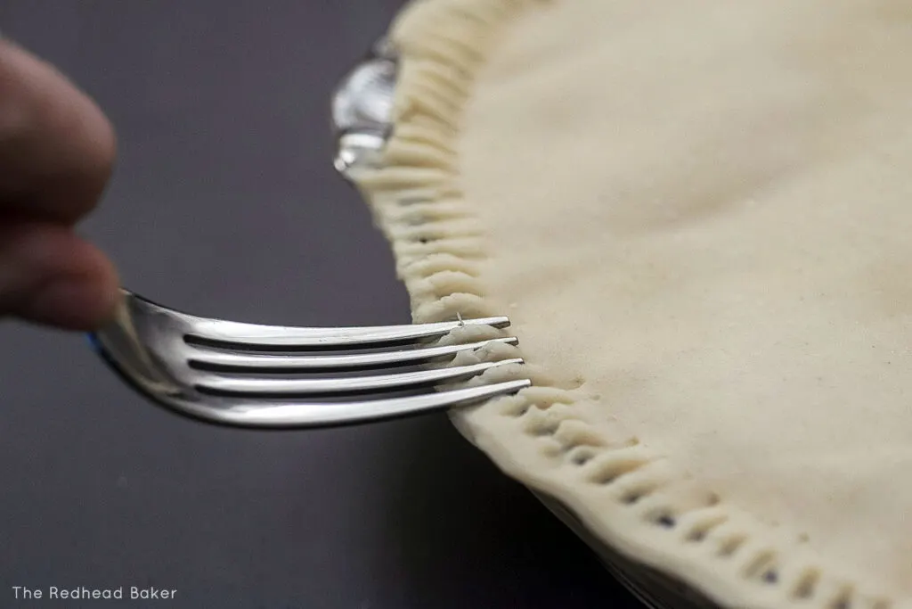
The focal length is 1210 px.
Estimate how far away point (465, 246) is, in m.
0.20
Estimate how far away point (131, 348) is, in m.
0.16
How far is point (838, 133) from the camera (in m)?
0.21
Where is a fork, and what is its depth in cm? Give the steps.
Position in the image: (282, 370)
Edge pixels: (93, 344), (527, 381)
Size in the image = sqrt((527 - 93)^2 + (381 - 344)^2) = 436 px
True size ≈ 6.3 cm
Depth = focal length * true size / size in the image = 1210 * 6.3 / 436 = 17.5 cm
